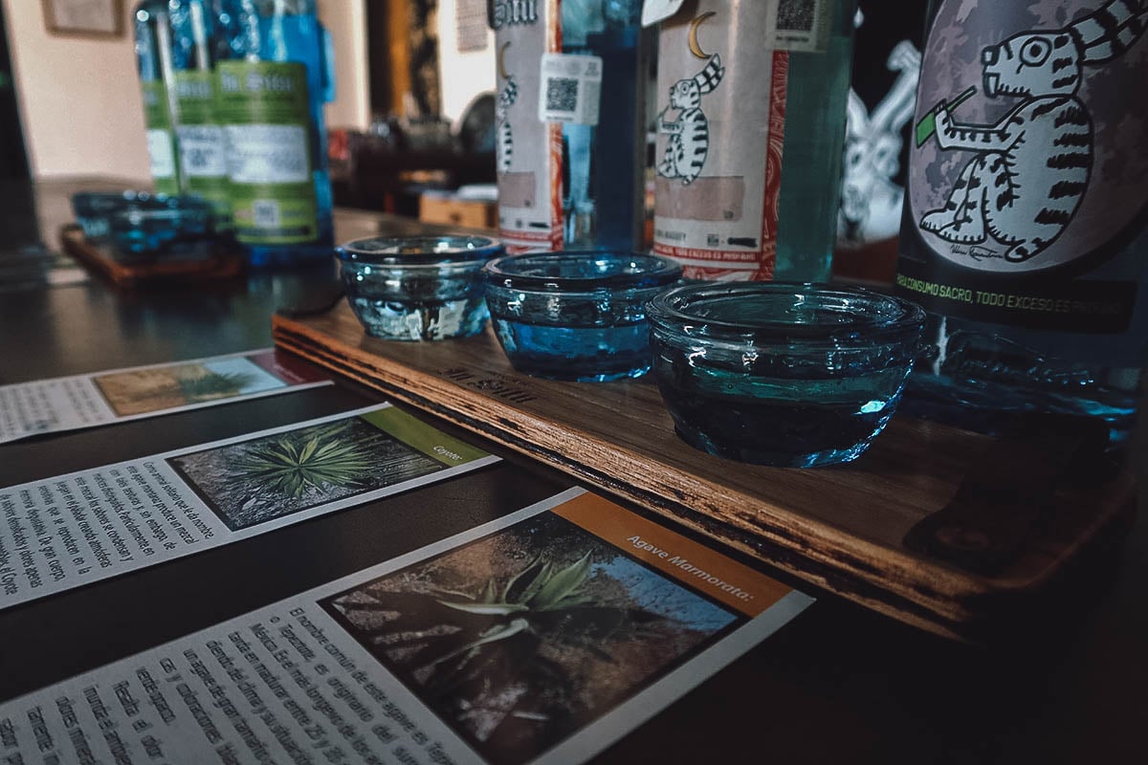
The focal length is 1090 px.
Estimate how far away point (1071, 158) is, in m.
0.317
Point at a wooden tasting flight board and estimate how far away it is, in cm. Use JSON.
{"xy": [734, 493], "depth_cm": 30.0}
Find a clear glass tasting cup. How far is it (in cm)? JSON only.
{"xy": [575, 312], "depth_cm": 38.7}
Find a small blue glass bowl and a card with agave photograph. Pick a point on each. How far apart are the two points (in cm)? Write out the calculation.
Small blue glass bowl: pixel (782, 367), depth ≈ 30.6 cm
Card with agave photograph: pixel (314, 467), depth ≈ 35.9 cm
Difference in the image plane ≈ 14.7 cm
Depth difference = 35.9 - 30.6 = 5.3 cm
Distance = sqrt(difference in the image plane^2 + depth difference^2) = sqrt(14.7^2 + 5.3^2) = 15.6 cm
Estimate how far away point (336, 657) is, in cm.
25.7
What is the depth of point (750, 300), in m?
0.359
